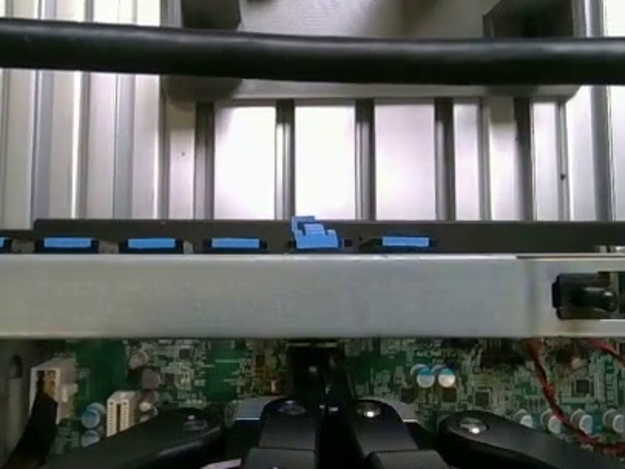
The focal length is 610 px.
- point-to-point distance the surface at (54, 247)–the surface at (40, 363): 15.5 centimeters
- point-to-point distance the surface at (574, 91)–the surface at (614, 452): 17.0 centimeters
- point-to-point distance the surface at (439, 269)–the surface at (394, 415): 3.0 centimeters
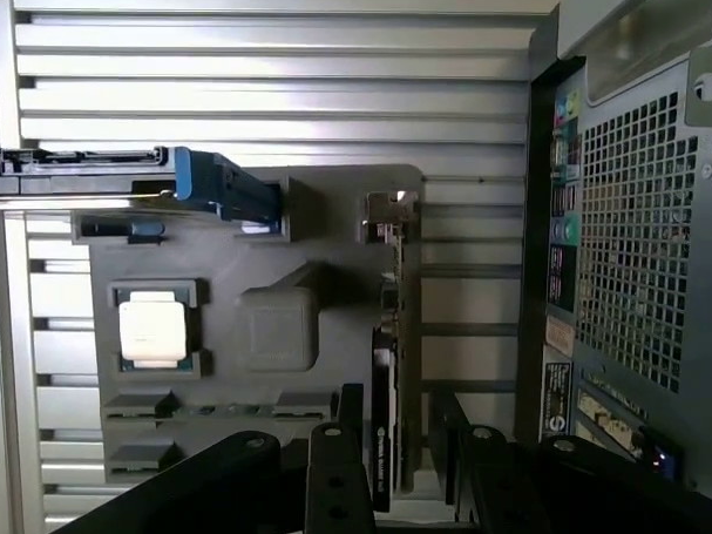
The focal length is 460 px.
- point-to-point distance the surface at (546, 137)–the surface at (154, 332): 27.1 centimeters
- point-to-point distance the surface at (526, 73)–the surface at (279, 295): 23.1 centimeters
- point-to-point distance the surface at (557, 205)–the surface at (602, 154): 5.6 centimeters
